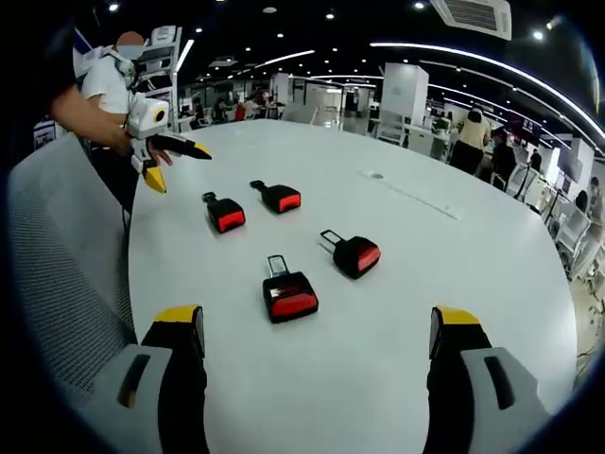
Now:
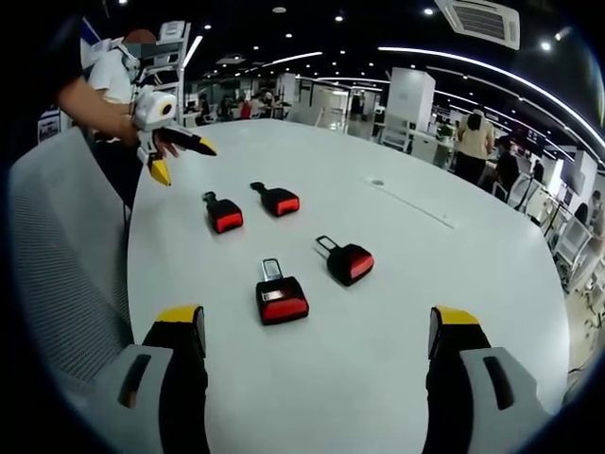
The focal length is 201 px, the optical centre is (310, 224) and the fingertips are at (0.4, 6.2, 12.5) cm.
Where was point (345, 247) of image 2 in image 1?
[350, 240]
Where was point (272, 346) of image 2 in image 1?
[280, 343]
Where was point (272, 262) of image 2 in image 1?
[278, 258]
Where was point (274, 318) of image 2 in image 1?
[283, 315]
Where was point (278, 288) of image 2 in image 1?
[285, 284]
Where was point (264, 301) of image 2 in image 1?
[272, 297]
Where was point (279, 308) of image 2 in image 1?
[288, 304]
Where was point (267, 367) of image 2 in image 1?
[276, 364]
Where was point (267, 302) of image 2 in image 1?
[275, 298]
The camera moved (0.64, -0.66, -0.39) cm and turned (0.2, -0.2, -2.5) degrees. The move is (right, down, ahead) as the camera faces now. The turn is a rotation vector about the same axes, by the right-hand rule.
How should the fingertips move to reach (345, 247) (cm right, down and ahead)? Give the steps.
Same point in image 1: (350, 240)
Lens distortion: small
Corrected for the turn = (350, 240) rotated by (-0.2, 0.2, 2.5) degrees = (350, 242)
Parallax in x = 350 - 345 = 5 px, too small to triangulate
Depth by eye ≈ 27.6 cm
Right of the camera ≈ 5.0 cm
Down from the camera ≈ 3.2 cm
From the fingertips = (right, down, depth) - fingertips = (5.0, 3.2, 27.6) - (0.4, 6.2, 12.5) = (4.6, -3.0, 15.1) cm
Between the fingers? no
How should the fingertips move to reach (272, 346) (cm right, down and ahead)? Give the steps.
Same point in image 1: (280, 343)
Lens distortion: too large to triangulate
Depth by eye ≈ 17.1 cm
Right of the camera ≈ -3.7 cm
Down from the camera ≈ 12.2 cm
From the fingertips = (right, down, depth) - fingertips = (-3.7, 12.2, 17.1) - (0.4, 6.2, 12.5) = (-4.1, 6.0, 4.6) cm
Between the fingers? no
